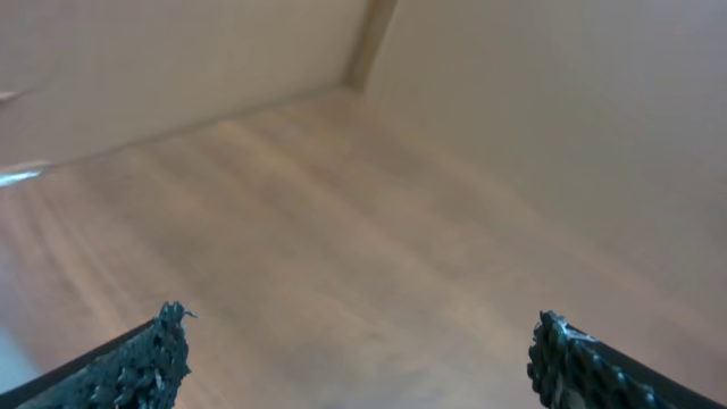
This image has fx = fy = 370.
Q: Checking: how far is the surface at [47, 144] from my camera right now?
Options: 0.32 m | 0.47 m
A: 0.47 m
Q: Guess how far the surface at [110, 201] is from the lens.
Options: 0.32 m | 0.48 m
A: 0.48 m
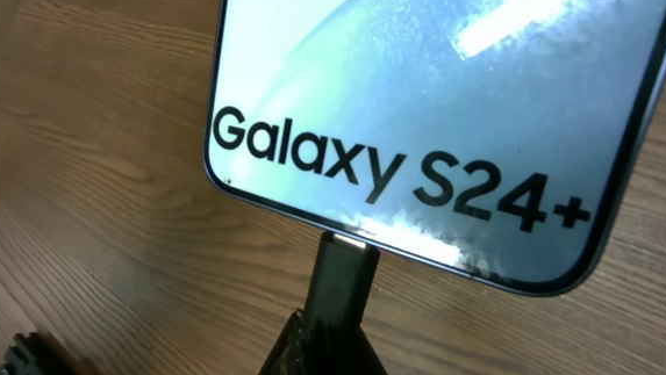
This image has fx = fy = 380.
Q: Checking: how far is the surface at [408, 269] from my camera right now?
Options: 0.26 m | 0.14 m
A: 0.26 m
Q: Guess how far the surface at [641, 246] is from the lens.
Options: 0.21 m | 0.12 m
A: 0.21 m
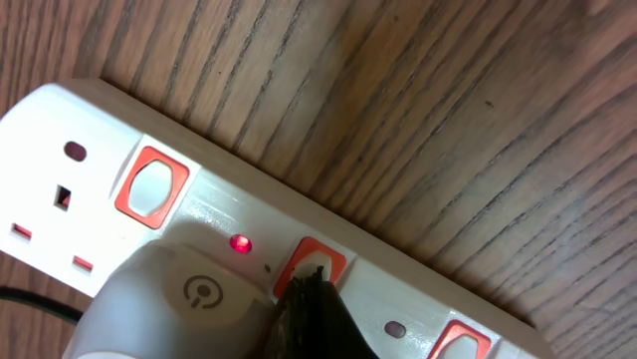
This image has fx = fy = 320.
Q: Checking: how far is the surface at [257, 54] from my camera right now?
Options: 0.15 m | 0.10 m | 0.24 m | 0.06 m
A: 0.10 m
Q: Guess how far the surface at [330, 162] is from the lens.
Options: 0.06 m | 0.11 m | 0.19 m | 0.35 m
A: 0.11 m
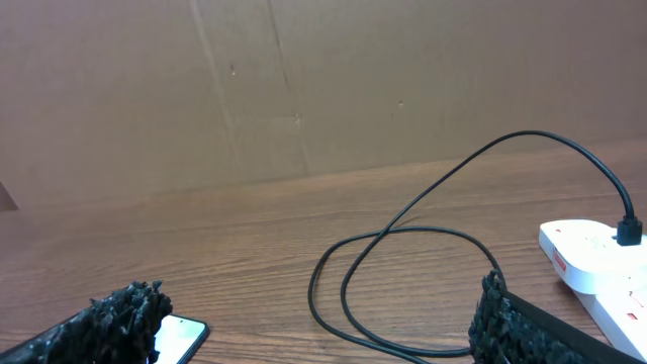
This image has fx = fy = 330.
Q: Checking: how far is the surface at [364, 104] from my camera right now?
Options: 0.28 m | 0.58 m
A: 0.58 m
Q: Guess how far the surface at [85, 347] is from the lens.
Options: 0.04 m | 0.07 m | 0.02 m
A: 0.07 m
